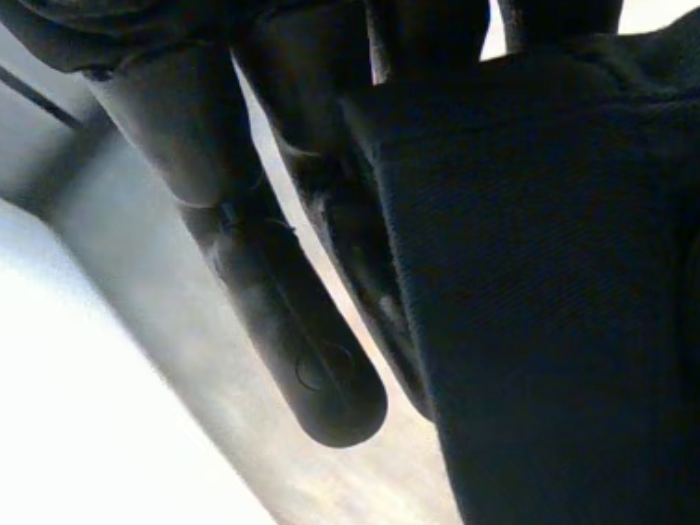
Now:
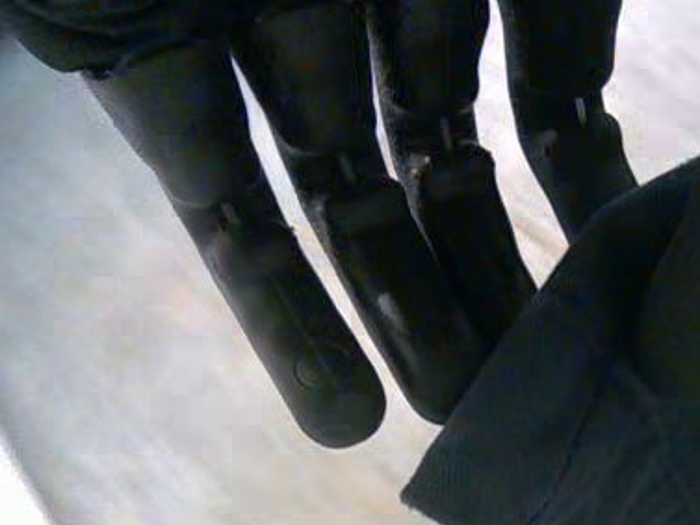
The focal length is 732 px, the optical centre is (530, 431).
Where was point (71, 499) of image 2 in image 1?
[303, 524]
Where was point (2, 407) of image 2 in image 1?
[229, 445]
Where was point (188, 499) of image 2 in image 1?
out of view
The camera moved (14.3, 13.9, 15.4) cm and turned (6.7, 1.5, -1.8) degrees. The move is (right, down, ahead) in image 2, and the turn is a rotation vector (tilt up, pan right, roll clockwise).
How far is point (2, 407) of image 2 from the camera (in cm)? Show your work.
Match in image 1: (229, 445)
Lens distortion: too large to triangulate
Depth: about 75.6 cm
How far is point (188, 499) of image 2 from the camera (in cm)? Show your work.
Match in image 1: out of view, so can't triangulate
Depth: about 67.5 cm
